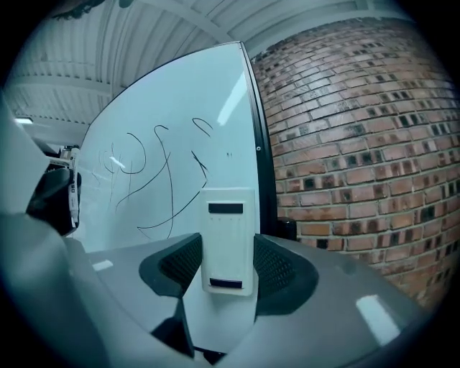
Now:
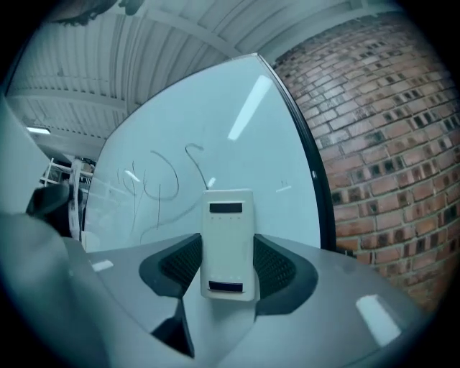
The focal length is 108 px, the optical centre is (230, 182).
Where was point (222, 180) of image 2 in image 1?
[179, 155]
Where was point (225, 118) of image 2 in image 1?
[191, 102]
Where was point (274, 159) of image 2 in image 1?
[223, 136]
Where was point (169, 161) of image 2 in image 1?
[141, 141]
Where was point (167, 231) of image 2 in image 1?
[136, 201]
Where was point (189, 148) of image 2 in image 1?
[157, 128]
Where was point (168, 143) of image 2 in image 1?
[142, 125]
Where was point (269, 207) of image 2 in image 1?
[214, 177]
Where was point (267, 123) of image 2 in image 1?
[225, 106]
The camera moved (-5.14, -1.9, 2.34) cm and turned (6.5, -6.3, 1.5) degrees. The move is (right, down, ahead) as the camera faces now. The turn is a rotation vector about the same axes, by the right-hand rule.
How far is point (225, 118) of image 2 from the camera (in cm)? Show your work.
Same point in image 1: (191, 102)
Lens distortion: too large to triangulate
Depth by eye ≈ 18.1 cm
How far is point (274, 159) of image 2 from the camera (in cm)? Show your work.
Same point in image 1: (223, 136)
Lens distortion: small
Corrected for the turn = (223, 136) rotated by (-6.5, 6.3, -1.5) degrees = (234, 150)
Disparity in x = 234 - 274 = -40 px
Pixels from centre = 234 - 230 = 4 px
Depth = (focal length × move right - pixels from centre × move ahead) / disparity = (108 × (-5.14) - 4 × 2.34) / (-40) = (-555.12 - 9.36) / (-40) = -564.48 / (-40) = 14.1 cm
